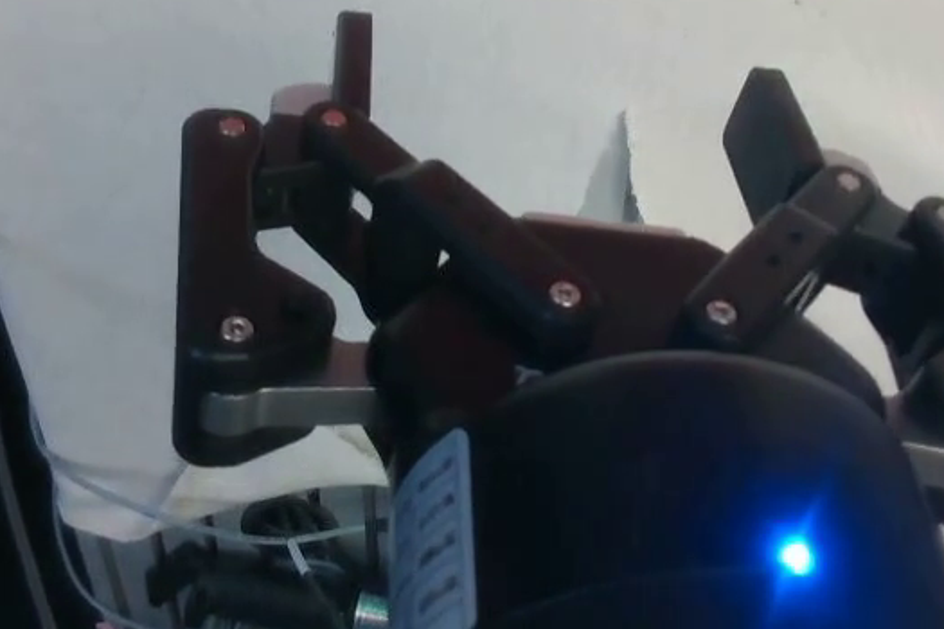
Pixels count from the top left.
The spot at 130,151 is 0.0 cm above the tabletop.
